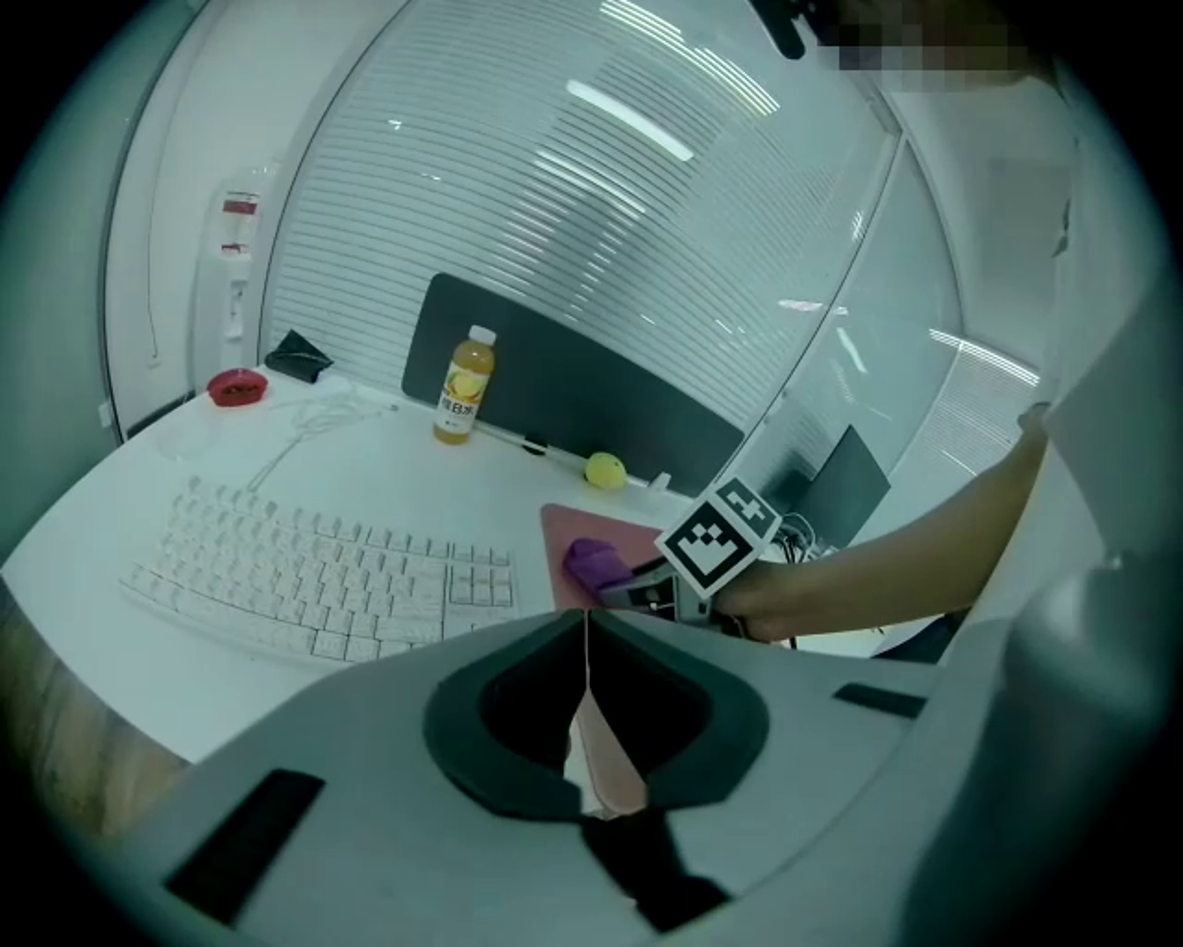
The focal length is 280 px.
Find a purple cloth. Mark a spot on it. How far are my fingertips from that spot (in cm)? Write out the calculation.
Where the fingertips would meet: at (605, 604), depth ~ 11.0 cm
Purple cloth: at (594, 563), depth ~ 32.2 cm
Forward = object depth - fingertip depth = 32.2 - 11.0 = 21.2 cm
Right of the fingertips ~ 0.2 cm
Down from the fingertips ~ 5.0 cm
Straight-line distance = sqrt(forward**2 + right**2 + down**2) = sqrt(21.2**2 + 0.2**2 + 5.0**2) = 21.8 cm
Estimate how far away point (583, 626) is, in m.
0.10
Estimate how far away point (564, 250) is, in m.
0.42
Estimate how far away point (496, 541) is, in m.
0.33
